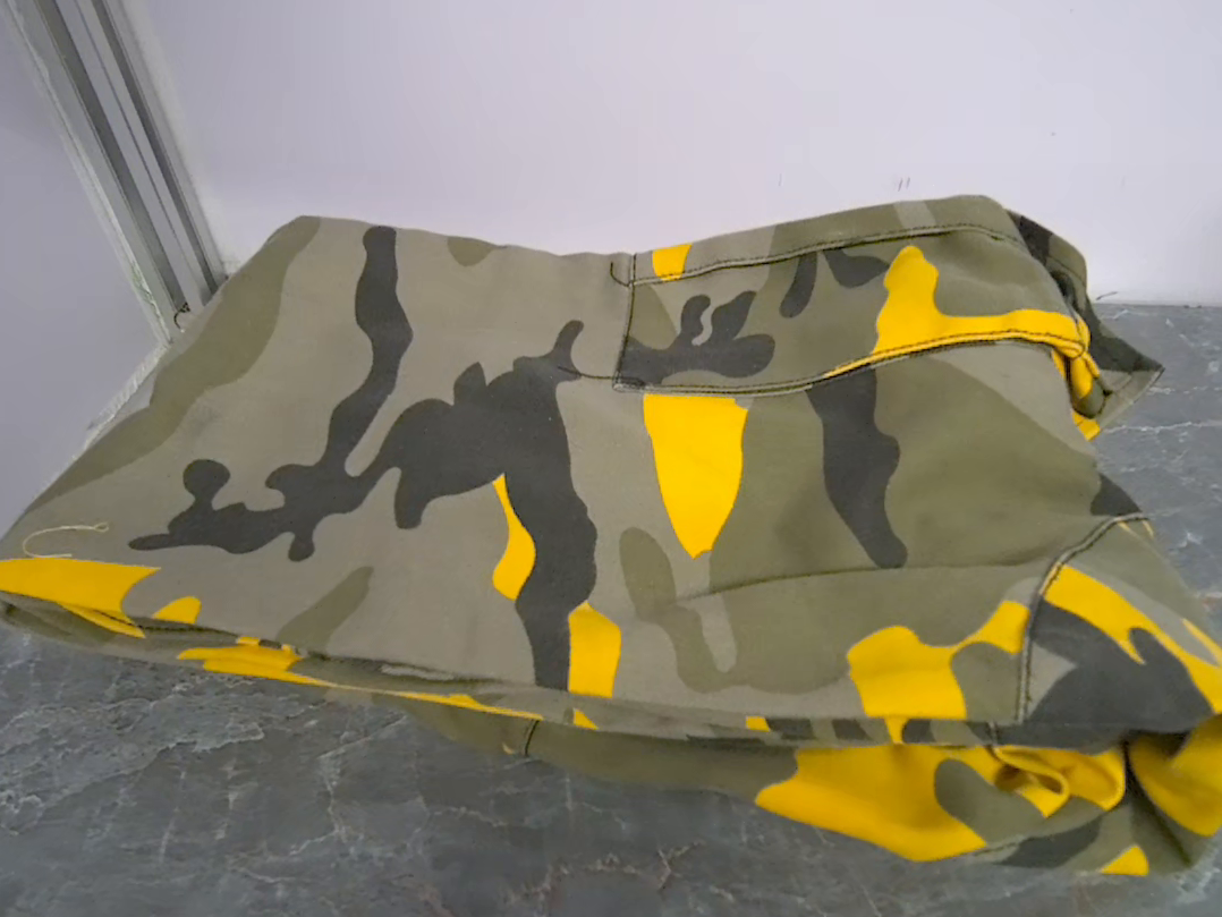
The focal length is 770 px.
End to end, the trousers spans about thirty-three centimetres.
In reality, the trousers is twenty-one centimetres wide.
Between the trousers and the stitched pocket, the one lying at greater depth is the stitched pocket.
